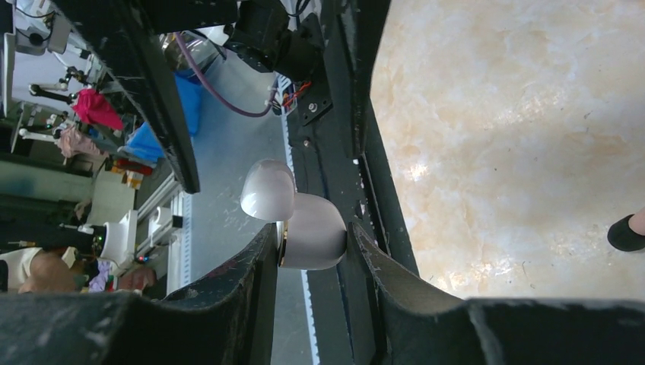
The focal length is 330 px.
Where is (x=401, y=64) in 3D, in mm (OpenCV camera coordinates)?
(95, -146, 397)

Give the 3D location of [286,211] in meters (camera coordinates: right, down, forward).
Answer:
(-0.015, 0.011, 0.132)

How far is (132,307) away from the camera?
0.037 meters

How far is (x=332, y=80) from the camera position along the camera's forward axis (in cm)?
15.2

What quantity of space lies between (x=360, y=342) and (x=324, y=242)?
0.042 metres

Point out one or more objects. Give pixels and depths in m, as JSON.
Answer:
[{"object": "glossy white charging case", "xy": [308, 231], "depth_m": 0.136}]

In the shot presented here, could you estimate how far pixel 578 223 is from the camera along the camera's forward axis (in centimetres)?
24.2

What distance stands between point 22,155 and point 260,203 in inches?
222.18

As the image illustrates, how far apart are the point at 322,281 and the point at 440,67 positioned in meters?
0.285

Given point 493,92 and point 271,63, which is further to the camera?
point 271,63

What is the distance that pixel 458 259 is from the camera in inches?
11.86

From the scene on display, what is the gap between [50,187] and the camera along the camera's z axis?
4.458m

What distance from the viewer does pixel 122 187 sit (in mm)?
4359

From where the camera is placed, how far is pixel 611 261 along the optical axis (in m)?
0.225

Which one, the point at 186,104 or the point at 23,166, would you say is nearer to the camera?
the point at 186,104

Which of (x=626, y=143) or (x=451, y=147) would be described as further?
(x=451, y=147)

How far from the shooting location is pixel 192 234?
0.716 meters

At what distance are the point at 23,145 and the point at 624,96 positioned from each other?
5728 millimetres
